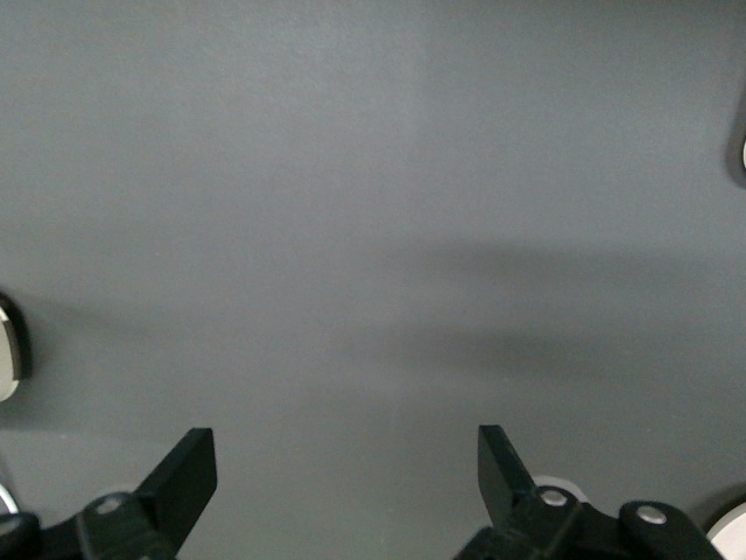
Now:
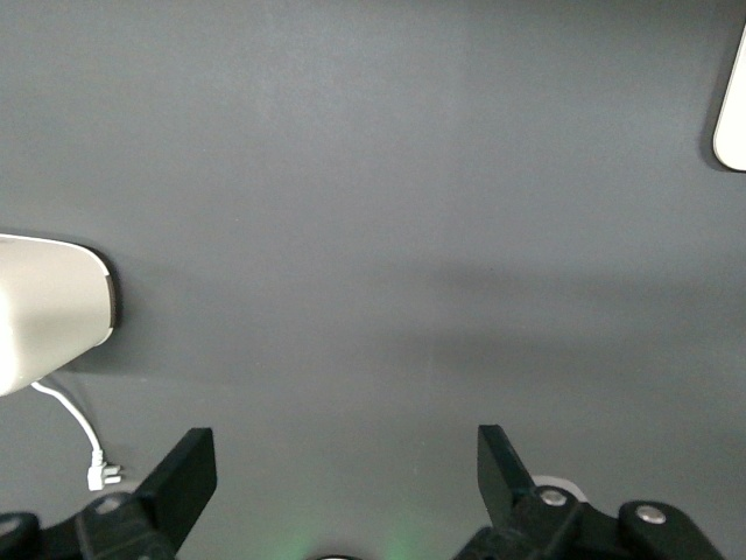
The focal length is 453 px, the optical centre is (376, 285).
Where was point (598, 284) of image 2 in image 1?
[595, 329]
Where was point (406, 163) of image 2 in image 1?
[354, 185]
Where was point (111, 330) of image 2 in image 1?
[16, 383]
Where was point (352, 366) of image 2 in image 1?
[301, 423]
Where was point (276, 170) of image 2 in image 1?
[199, 194]
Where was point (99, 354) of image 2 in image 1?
[5, 408]
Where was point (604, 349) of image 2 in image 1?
[602, 405]
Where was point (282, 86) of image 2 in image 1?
[200, 92]
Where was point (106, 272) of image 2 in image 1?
[4, 317]
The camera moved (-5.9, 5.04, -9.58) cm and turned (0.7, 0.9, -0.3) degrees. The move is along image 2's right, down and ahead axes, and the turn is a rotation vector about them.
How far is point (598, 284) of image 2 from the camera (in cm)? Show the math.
Match in image 1: (595, 329)
Lens distortion: small
With the camera's turn undone = (595, 329) rotated by (-0.7, -0.9, 0.3) degrees = (586, 335)
Shift in y = 335 − 284 = 51 px
Pixels from centre = 335 − 285 = 50 px
Depth = (focal length × move down − pixels from centre × move ahead) ÷ shift = (453 × 5.04 − 50 × (-9.58)) ÷ 51 = (2283.12 − (-479)) ÷ 51 = 2762.12 ÷ 51 = 54.2 cm
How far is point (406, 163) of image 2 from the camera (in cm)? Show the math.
Match in image 1: (354, 185)
Lens distortion: small
With the camera's turn undone = (354, 185) rotated by (-0.7, -0.9, 0.3) degrees = (347, 191)
Shift in x = 347 − 406 = -59 px
Pixels from centre = 347 − 376 = -29 px
Depth = (focal length × move right − pixels from centre × move ahead) ÷ shift = (453 × (-5.9) − (-29) × (-9.58)) ÷ (-59) = (-2672.7 − 277.82) ÷ (-59) = -2950.52 ÷ (-59) = 50.0 cm
